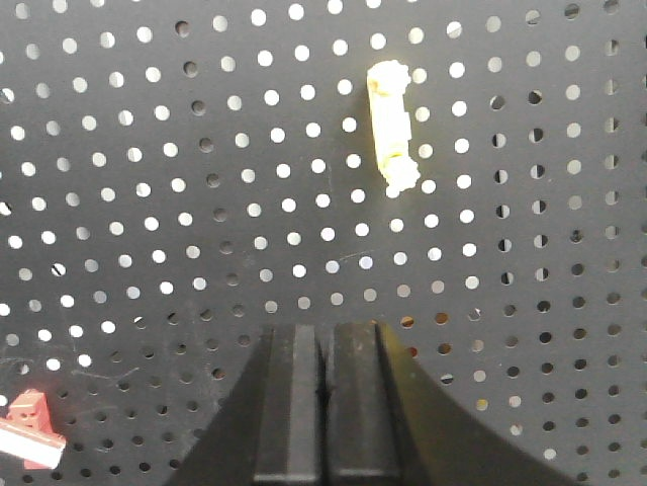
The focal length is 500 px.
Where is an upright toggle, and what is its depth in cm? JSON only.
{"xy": [389, 126], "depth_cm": 20.1}
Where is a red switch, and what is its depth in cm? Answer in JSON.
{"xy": [30, 429], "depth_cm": 24.1}
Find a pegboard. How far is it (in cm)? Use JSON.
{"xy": [152, 203], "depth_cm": 22.7}
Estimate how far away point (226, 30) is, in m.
0.21
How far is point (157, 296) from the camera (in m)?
0.24
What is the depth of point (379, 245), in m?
0.23
